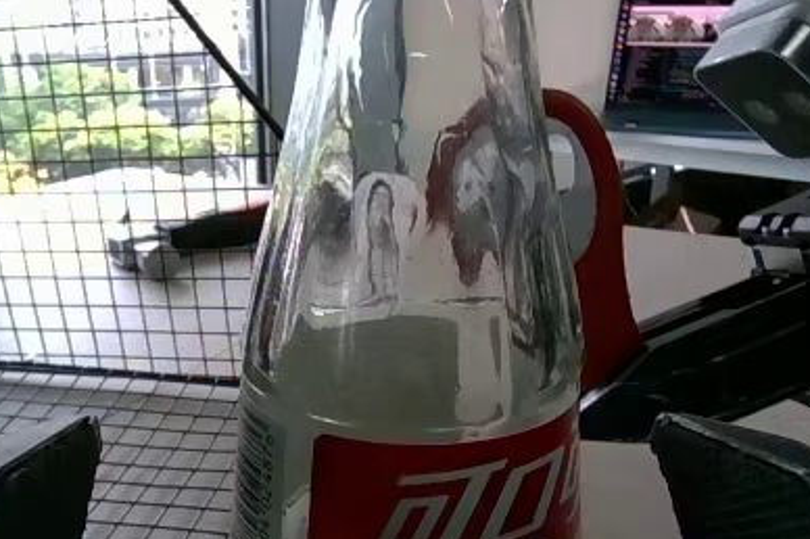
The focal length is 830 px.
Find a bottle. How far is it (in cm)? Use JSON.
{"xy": [406, 427], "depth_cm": 10.7}
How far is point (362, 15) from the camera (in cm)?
10.5
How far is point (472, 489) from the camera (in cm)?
10.8
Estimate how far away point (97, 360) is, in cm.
39.0
